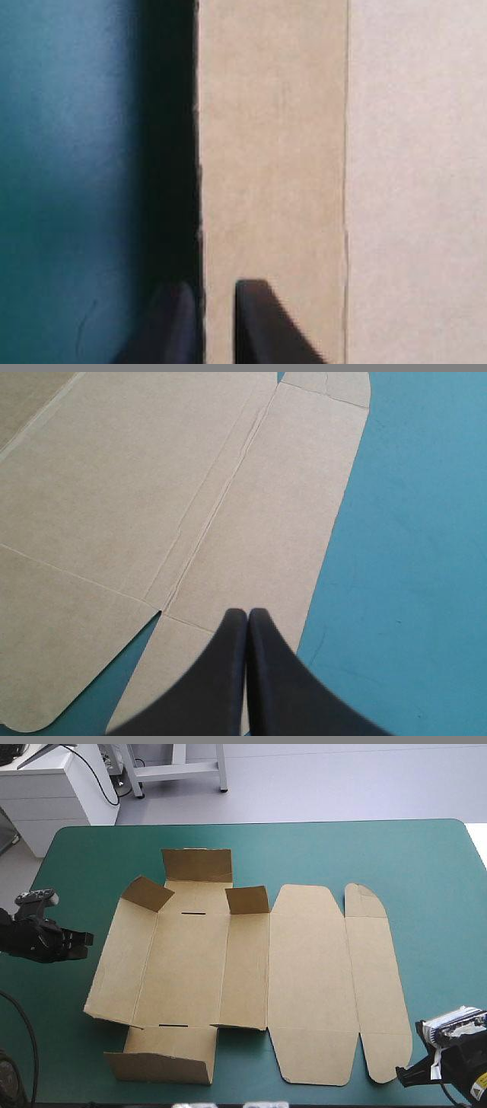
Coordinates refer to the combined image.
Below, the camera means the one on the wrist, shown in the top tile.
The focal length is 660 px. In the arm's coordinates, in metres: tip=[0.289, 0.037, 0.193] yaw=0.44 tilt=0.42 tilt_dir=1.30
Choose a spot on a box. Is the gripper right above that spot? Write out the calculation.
Box: at (456, 136)
Spot straight below the gripper: (116, 230)
Error right in the picture ≈ 0.143 m
Error up in the picture ≈ 0.029 m
Picture right, in the arm's axes = (cos(yaw), sin(yaw)) = (cos(0.44), sin(0.44)) = (0.905, 0.426)
Picture up, in the arm's axes = (-sin(yaw), cos(yaw)) = (-0.426, 0.905)
Move = error right * picture right + error up * picture up = 0.143 * (0.905, 0.426) + 0.029 * (-0.426, 0.905) = (0.117, 0.087) m
Target = tip + move = (0.289, 0.037) + (0.117, 0.087) = (0.406, 0.124) m
Length of the move = sqrt(0.117^2 + 0.087^2) = 0.146 m
Lined up (within 0.02 m)? 0.146 >= 0.02, so no
